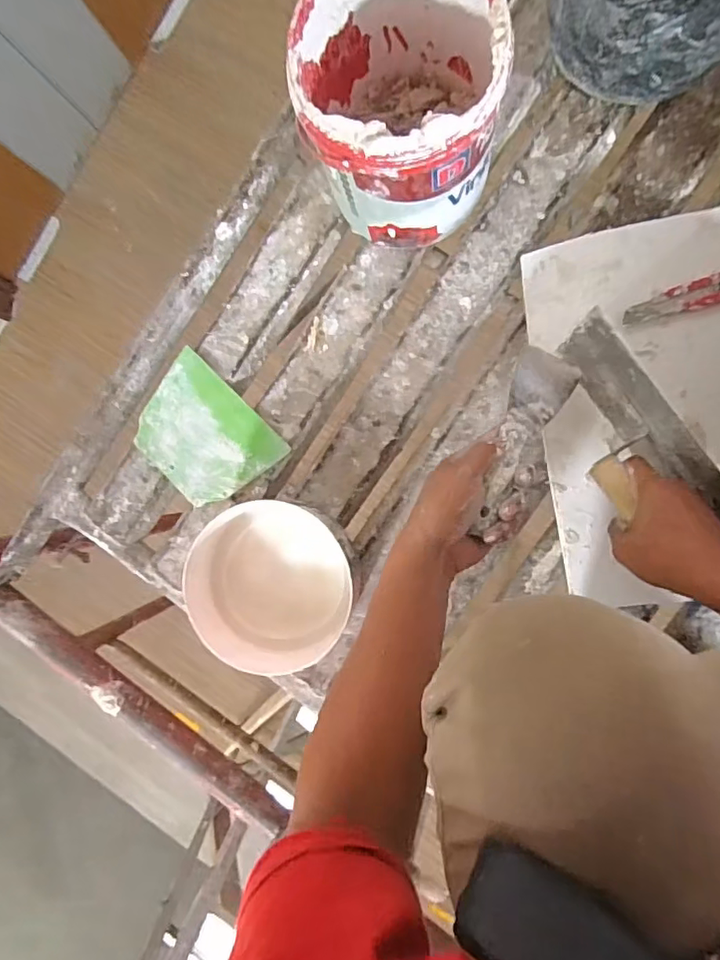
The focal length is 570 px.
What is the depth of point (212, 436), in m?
0.66
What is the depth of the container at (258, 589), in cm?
62.4
